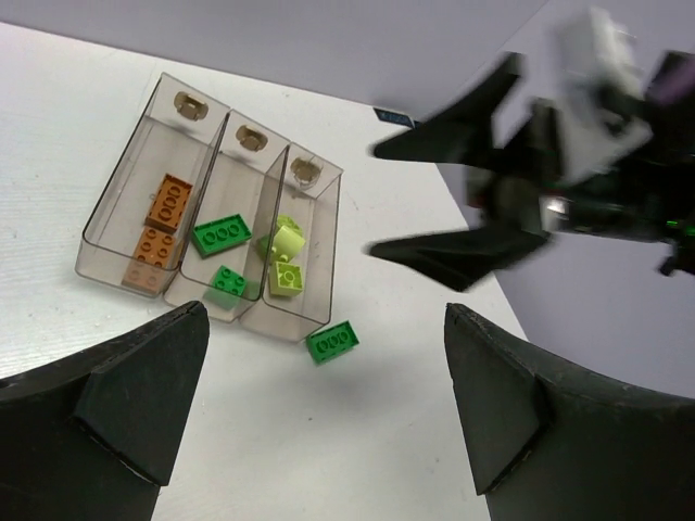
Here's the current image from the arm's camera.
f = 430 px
(1) Which is nearer the left edge of the frame, the orange-brown lego at (167, 208) or the bright green brick at (327, 344)?
Solution: the orange-brown lego
(2) A crop window is centered on the orange-brown lego at (167, 208). To re-center it on the bright green brick at (327, 344), which way should it slide, left or right?
Solution: right
(3) Calling sorted(objects, key=lambda o: o.y) on pixel coordinates with y pointing down, which is first, the bright green brick at (327, 344) or the orange-brown lego at (167, 208)?
Solution: the orange-brown lego
